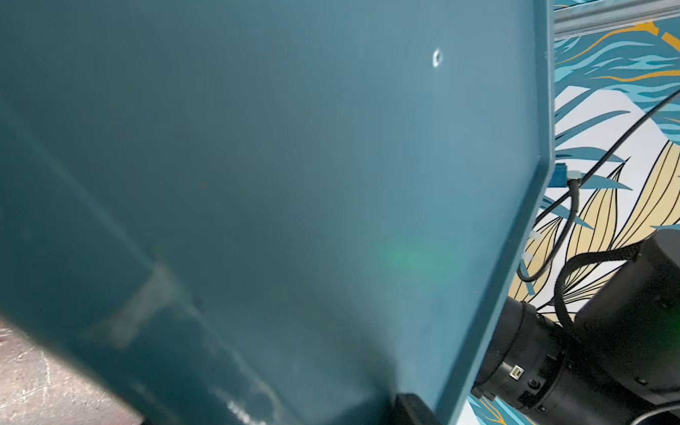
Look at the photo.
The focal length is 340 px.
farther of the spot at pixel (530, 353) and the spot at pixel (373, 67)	the spot at pixel (530, 353)
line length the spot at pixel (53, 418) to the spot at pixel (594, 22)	86.7cm
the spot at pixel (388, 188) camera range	8.4cm
